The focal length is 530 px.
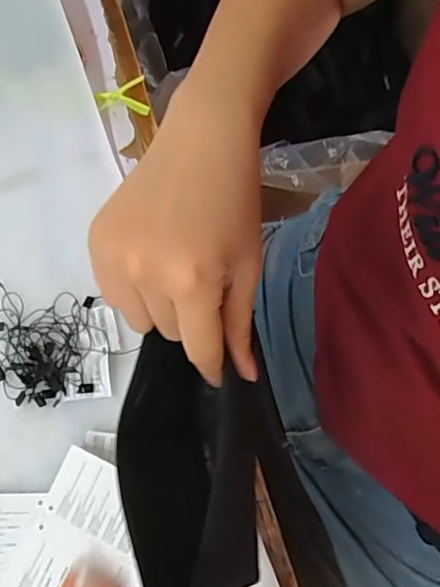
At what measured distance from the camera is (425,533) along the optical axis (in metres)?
0.391

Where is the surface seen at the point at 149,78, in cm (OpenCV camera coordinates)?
(-13.2, -38.9, 91.8)

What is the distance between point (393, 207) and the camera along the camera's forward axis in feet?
1.052

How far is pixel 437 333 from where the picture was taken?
301 mm

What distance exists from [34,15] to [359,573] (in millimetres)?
564

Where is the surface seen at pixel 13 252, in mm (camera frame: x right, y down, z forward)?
(-179, -36, 434)

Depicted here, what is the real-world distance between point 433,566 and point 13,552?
0.301 m

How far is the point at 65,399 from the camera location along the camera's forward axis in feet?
1.301

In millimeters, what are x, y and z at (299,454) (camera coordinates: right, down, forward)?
(60, 126, 434)

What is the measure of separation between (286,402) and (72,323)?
0.186 metres

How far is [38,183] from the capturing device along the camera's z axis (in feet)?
1.486

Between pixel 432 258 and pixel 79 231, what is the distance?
283 millimetres

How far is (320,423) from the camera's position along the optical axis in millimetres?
396

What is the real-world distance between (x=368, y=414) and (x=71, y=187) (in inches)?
11.82

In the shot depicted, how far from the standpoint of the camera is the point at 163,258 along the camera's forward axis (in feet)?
0.709

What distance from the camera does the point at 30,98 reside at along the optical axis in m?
0.470

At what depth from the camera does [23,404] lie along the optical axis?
0.394m
